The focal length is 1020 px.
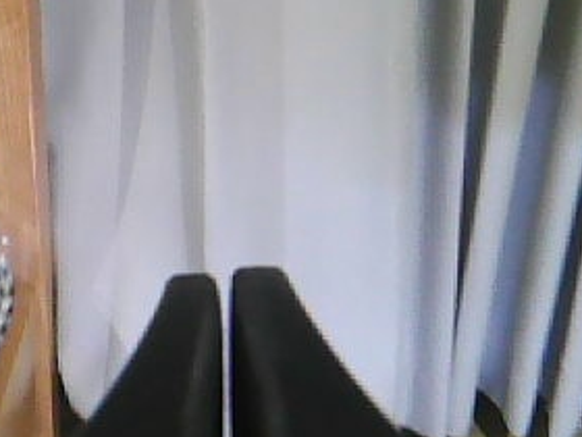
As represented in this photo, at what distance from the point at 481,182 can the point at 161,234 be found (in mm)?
408

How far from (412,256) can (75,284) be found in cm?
42.9

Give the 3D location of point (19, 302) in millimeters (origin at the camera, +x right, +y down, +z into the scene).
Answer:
(-277, 86, 1055)

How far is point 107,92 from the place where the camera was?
111.6cm

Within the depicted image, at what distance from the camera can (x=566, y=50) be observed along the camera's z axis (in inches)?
49.32

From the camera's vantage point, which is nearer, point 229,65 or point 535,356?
point 229,65

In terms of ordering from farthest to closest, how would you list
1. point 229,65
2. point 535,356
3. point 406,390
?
point 535,356, point 406,390, point 229,65

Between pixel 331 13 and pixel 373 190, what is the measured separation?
0.21m

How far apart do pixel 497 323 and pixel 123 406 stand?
4.601 ft

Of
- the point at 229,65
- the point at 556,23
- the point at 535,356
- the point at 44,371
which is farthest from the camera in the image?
the point at 535,356

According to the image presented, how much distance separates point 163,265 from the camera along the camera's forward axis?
1.16m

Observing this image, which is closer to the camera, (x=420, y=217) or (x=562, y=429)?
(x=420, y=217)

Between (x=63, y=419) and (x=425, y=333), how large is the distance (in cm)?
47.3

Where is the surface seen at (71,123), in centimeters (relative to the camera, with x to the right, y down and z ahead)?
(-24.0, -10.2, 111.2)

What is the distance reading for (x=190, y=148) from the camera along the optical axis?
3.591 feet

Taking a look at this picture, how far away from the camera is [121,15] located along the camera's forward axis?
109.2cm

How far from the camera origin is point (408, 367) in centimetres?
140.3

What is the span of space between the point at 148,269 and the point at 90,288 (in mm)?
70

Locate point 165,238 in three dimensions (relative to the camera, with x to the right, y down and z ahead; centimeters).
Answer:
(-14.0, 2.2, 114.8)

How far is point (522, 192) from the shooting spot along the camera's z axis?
1.35m

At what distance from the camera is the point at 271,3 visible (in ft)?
3.51

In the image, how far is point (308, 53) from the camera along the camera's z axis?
1.10m

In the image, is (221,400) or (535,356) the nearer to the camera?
(221,400)
